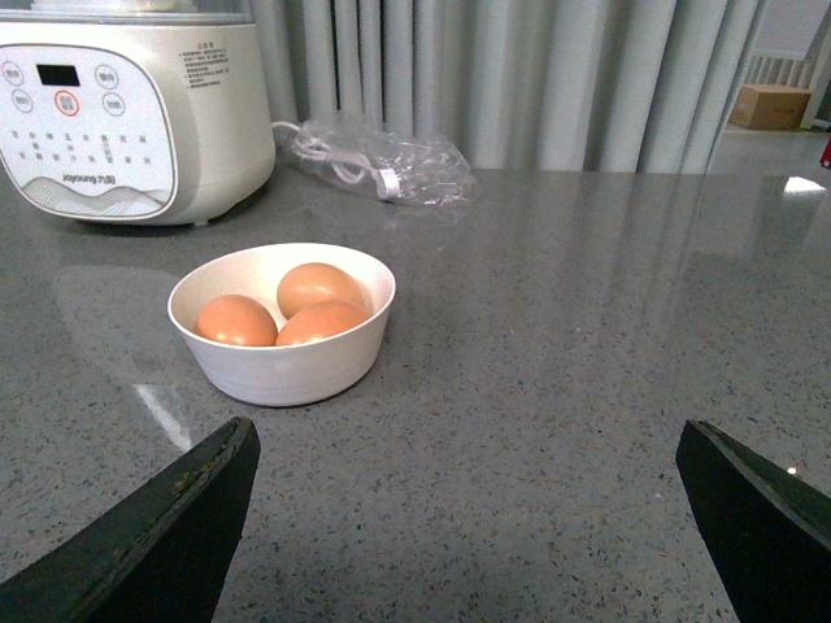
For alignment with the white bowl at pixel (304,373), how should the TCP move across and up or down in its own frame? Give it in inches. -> left by 2.4 inches / down by 2.9 inches
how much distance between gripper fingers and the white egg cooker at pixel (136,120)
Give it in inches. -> 15.8 inches
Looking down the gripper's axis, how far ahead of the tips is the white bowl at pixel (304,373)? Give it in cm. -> 12.1 centimetres
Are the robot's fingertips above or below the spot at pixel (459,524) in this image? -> above
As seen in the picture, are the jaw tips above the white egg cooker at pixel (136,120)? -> no
